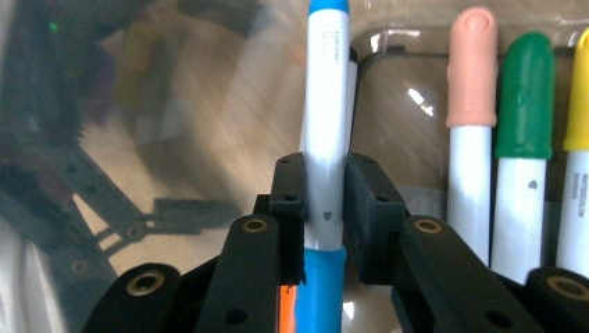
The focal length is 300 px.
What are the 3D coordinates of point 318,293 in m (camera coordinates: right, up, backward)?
(0.008, -0.041, -0.096)

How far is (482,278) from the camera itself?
54mm

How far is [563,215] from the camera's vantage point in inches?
4.30

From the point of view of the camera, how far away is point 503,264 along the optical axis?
11.1 centimetres

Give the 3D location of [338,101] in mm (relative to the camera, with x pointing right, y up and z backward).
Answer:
(14, 20, -96)

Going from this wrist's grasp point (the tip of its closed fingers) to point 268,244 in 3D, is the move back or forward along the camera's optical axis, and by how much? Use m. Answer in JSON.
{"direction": "back", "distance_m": 0.047}

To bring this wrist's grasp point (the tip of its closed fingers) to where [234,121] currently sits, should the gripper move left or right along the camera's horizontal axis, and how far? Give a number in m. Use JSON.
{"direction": "left", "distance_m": 0.042}

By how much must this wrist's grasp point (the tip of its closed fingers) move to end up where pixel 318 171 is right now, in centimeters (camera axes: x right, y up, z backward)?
(-0.1, 0.5, 1.5)

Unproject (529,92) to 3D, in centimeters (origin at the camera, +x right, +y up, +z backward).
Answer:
(8.6, 2.7, -10.9)

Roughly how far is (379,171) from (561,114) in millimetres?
92

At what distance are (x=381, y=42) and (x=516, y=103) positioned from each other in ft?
0.207

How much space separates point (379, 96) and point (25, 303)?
273 mm

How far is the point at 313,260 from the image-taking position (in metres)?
0.096

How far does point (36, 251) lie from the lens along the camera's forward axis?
21.3cm

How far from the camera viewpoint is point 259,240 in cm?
6.7

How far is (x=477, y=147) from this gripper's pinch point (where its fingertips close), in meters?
0.063

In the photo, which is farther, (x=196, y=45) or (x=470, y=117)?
(x=196, y=45)

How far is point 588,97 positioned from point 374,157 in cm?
7.8

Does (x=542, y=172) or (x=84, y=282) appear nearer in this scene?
(x=542, y=172)

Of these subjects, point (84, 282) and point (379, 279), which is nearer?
point (379, 279)

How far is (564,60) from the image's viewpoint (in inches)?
4.83

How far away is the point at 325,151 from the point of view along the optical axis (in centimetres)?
9.7

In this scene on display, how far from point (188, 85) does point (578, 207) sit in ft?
0.612

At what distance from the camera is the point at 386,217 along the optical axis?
7.6cm

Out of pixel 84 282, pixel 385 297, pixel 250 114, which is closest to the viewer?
pixel 385 297

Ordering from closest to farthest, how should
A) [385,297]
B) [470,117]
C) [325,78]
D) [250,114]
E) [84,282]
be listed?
[325,78], [470,117], [385,297], [250,114], [84,282]

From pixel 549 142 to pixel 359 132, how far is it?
0.237ft
